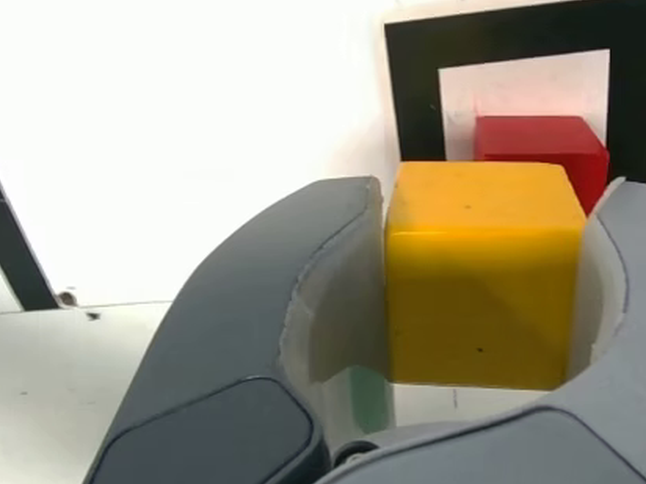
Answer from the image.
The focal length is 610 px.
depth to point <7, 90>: 25 cm.
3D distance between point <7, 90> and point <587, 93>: 22 cm.
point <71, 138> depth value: 26 cm.
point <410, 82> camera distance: 23 cm.
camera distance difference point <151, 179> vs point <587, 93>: 4 cm.
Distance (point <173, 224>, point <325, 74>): 9 cm.
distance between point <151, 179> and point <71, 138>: 3 cm.
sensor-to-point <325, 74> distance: 23 cm.
